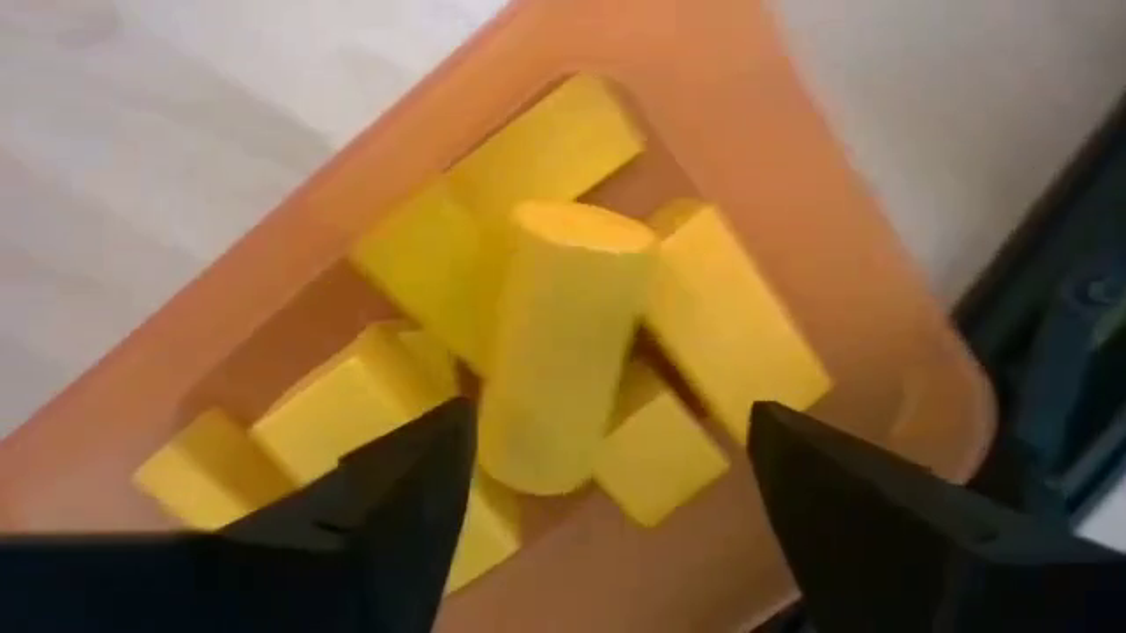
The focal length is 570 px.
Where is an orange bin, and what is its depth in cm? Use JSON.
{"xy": [278, 305], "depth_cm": 16.6}
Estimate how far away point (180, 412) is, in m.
0.171
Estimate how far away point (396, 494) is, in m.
0.068
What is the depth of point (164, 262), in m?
0.160
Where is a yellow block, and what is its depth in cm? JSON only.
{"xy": [729, 336], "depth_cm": 14.0}
